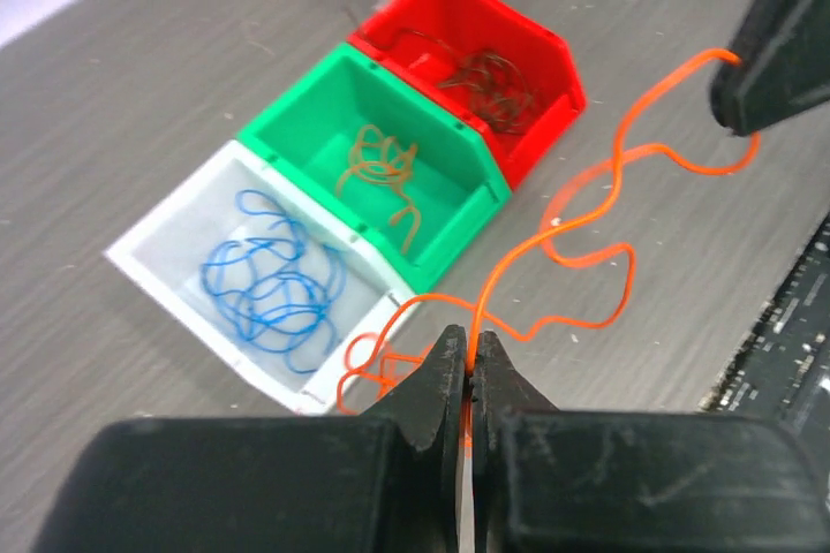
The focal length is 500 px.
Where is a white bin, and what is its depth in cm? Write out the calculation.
Pixel: (160, 252)
Edges: (206, 343), (325, 209)
Apparent span = √((325 − 206)² + (343 − 209)²) = 179 px
Physical span ≈ 11.9 cm
Depth = focal length × physical span ÷ apparent span = 500 × 11.9 ÷ 179 = 33.2 cm
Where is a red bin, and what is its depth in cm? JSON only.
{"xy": [480, 58], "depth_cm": 47.4}
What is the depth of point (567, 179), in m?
0.47
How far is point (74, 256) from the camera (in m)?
0.41
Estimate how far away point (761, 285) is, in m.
0.45
